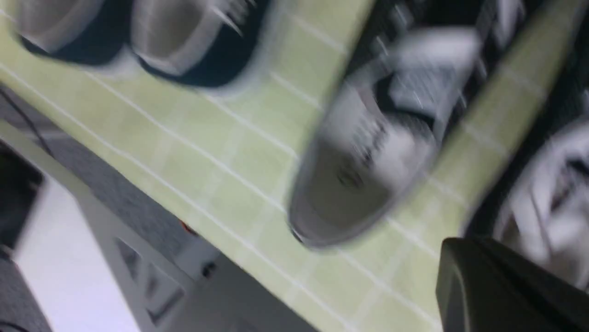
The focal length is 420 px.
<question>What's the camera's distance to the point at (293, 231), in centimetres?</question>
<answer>Roughly 23.6 centimetres.</answer>
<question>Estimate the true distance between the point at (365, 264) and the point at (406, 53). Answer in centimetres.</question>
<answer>16.0 centimetres</answer>
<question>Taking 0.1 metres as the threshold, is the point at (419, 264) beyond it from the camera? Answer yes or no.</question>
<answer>yes</answer>
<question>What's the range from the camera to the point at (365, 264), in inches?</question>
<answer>About 11.9 inches from the camera.</answer>
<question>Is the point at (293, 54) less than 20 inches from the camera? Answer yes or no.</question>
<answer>yes</answer>
